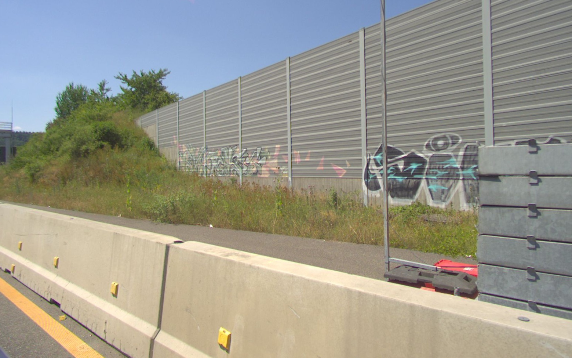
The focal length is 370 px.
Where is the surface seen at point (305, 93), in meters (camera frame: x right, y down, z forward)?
(0.80, -3.36, 14.62)

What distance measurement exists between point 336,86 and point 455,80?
14.6ft

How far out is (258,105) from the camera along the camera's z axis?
17.2 m

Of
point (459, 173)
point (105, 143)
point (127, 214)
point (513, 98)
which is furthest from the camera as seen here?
point (105, 143)

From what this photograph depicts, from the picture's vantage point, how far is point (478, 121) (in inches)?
377

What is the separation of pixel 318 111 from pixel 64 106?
51.9 metres

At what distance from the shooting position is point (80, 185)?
67.1ft

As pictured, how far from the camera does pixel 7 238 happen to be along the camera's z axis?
5597mm

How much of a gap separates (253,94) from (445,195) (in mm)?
10472

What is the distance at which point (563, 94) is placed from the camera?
807 centimetres

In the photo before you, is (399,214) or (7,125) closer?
(399,214)

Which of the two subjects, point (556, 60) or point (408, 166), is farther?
point (408, 166)

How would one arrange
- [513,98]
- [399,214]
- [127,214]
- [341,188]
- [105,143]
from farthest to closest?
[105,143] → [341,188] → [127,214] → [399,214] → [513,98]

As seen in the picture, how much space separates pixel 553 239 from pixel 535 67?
4516 millimetres

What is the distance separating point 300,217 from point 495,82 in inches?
232

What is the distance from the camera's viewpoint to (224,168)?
19924mm

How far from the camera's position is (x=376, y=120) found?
39.6 ft

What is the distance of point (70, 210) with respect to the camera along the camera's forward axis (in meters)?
14.1

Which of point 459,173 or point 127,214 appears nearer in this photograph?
point 459,173

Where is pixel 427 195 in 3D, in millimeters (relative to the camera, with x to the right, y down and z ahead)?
(4115, 457, 10728)

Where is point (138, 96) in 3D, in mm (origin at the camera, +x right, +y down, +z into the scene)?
(-16351, -8897, 39915)

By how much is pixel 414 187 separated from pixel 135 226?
317 inches

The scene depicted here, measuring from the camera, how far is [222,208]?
1010 cm
